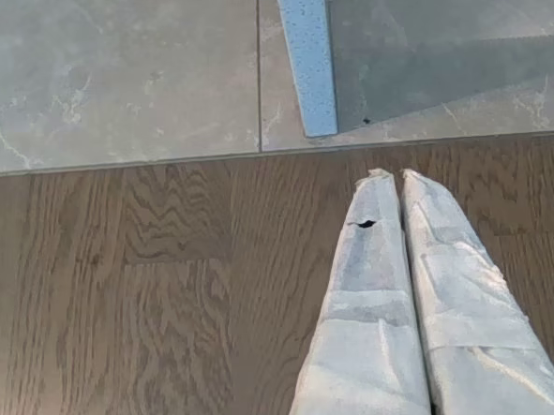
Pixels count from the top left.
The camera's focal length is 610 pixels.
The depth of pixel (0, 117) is 86.2 centimetres.
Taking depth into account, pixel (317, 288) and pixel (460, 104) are 31.0 centimetres apart.
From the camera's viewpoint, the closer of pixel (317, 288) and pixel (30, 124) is pixel (317, 288).
